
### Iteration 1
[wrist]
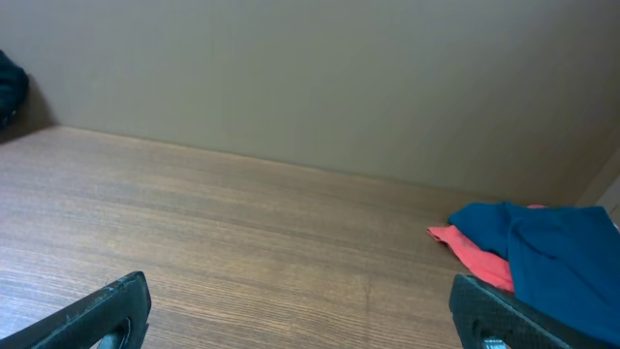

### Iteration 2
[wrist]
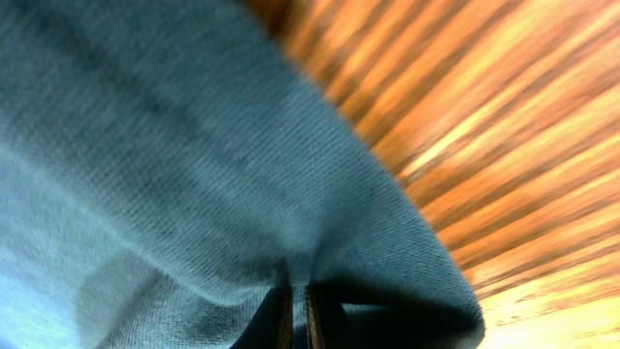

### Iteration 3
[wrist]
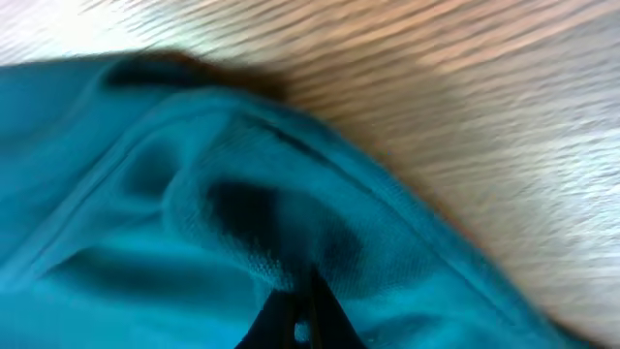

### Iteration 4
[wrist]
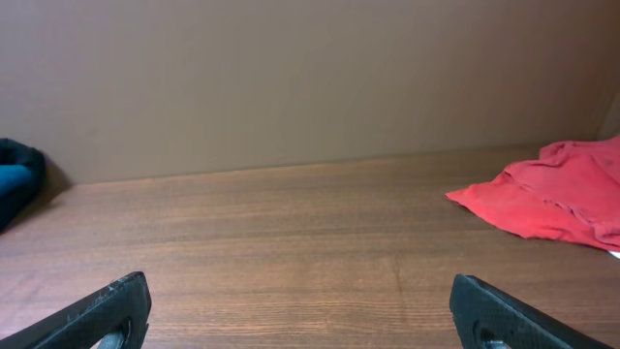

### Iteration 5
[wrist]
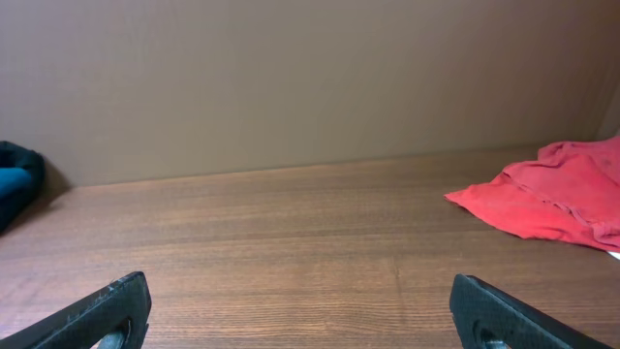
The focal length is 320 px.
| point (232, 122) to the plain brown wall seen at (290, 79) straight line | 14 cm |
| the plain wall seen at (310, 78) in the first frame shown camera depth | 55 cm |
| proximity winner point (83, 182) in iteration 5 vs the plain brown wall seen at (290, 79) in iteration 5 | the plain brown wall seen at (290, 79) in iteration 5 |
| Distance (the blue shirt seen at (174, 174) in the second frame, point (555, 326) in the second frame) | 11 cm |
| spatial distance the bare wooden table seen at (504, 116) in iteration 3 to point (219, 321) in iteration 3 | 14 cm |
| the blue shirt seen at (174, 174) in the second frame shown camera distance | 7 cm |
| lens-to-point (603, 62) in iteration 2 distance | 4 cm |
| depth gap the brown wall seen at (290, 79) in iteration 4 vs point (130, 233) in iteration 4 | 7 cm |
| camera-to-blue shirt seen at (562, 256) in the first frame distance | 40 cm |
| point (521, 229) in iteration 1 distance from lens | 42 cm |
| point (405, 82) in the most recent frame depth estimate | 55 cm |
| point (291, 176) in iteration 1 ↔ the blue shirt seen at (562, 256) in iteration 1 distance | 41 cm |
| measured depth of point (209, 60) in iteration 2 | 5 cm |
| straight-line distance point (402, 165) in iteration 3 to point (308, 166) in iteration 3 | 3 cm |
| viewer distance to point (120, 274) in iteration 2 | 11 cm |
